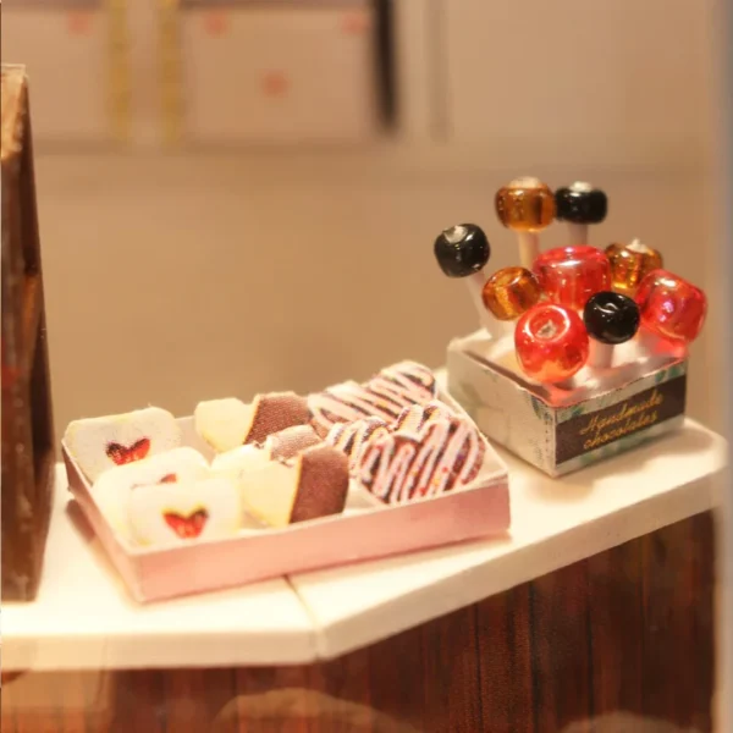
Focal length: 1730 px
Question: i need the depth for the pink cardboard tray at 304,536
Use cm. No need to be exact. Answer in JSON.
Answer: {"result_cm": 8}

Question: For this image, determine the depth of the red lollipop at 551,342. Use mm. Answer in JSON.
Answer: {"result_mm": 82}

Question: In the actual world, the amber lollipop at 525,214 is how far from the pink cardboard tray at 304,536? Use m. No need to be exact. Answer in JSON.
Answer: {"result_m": 0.02}

